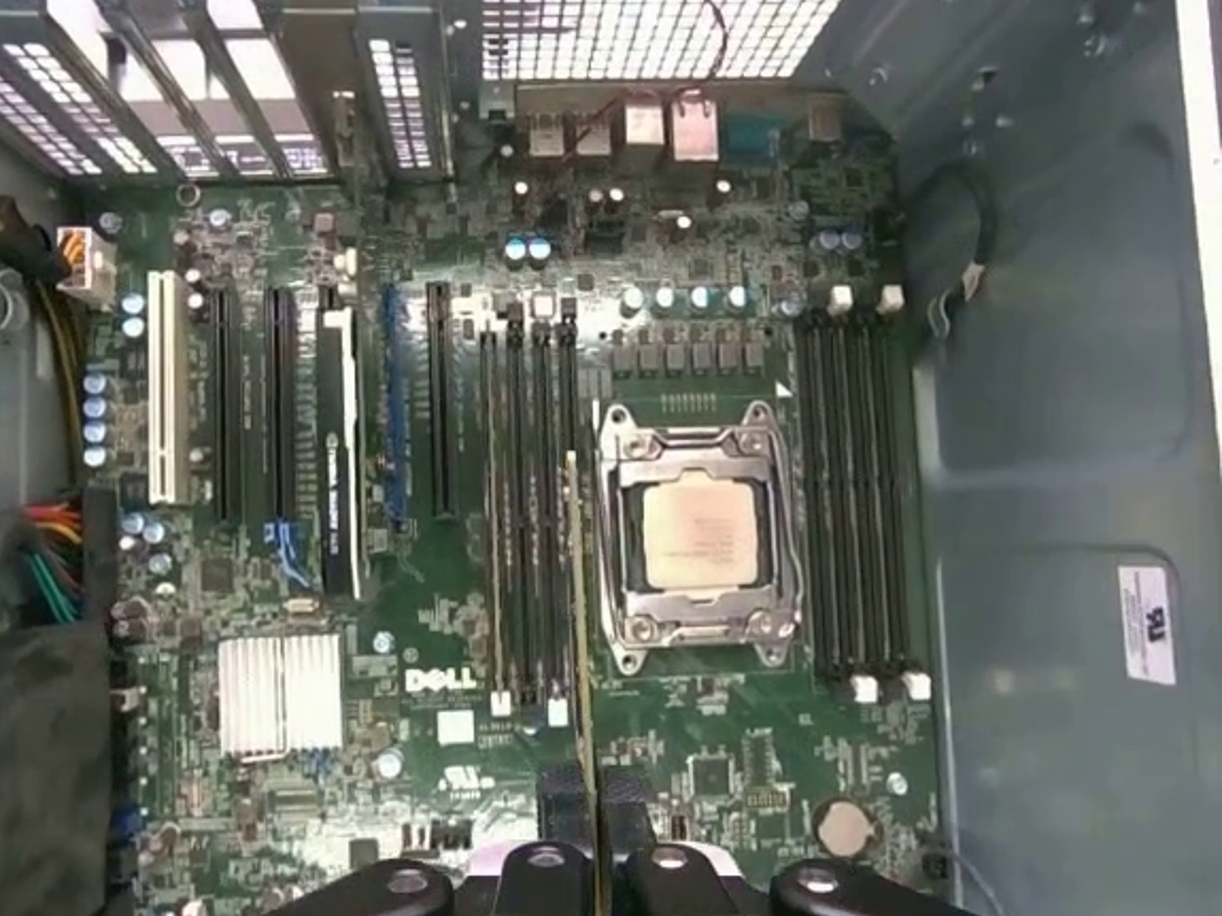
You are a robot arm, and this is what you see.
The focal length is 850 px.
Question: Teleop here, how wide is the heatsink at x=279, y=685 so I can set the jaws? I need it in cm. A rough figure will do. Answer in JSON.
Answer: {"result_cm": 4}

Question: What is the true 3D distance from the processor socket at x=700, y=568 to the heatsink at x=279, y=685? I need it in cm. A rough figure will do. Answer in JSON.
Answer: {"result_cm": 16}

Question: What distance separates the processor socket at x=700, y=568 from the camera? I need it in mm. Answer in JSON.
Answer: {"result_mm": 319}

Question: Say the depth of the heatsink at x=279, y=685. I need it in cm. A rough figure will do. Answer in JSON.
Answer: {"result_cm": 31}

